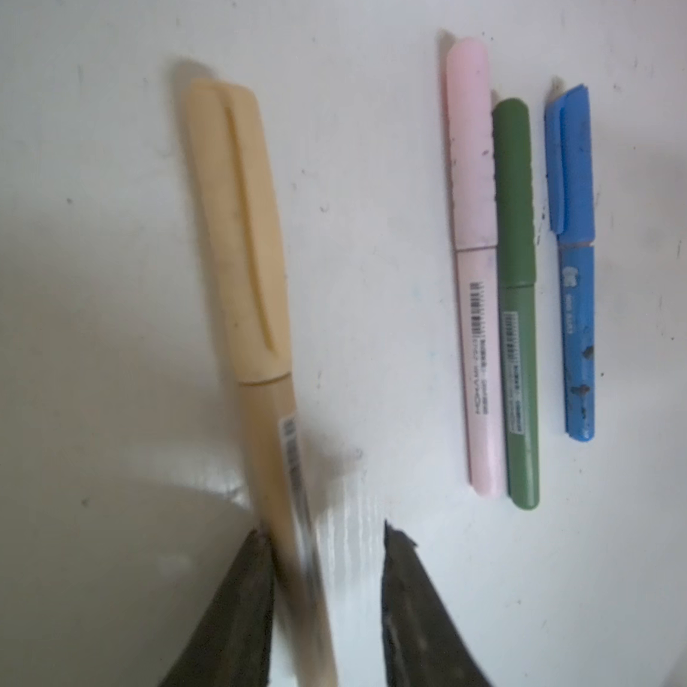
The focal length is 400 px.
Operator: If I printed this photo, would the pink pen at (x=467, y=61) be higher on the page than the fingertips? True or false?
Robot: True.
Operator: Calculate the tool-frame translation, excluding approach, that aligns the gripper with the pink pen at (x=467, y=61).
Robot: Go 4.4 centimetres right and 10.0 centimetres up.
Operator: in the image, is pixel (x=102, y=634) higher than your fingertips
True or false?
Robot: False.
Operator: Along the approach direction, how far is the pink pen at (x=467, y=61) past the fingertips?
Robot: It's 8.0 centimetres.
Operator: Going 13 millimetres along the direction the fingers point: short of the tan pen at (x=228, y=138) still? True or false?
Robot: true
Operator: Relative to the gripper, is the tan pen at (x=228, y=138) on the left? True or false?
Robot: true
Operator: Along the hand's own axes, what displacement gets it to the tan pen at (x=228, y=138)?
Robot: Go 1.9 centimetres left, 8.3 centimetres up and 2.8 centimetres forward.
